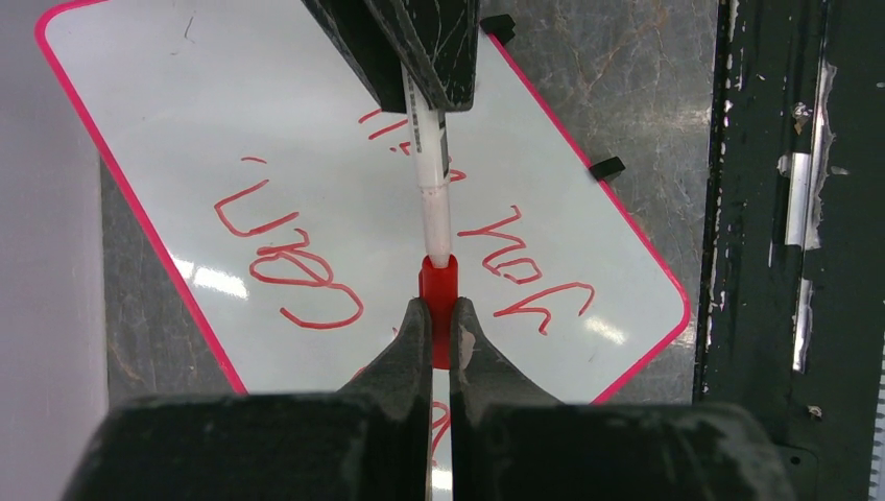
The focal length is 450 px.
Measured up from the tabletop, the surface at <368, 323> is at 6.3in.
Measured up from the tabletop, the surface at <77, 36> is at 8.0in.
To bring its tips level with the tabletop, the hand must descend 10.6in.
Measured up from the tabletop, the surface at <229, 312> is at 8.0in.
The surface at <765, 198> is 0.0in above the tabletop.
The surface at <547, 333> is 3.9in above the tabletop.
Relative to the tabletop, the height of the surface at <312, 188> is 6.0in.
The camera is 16.1in above the tabletop.
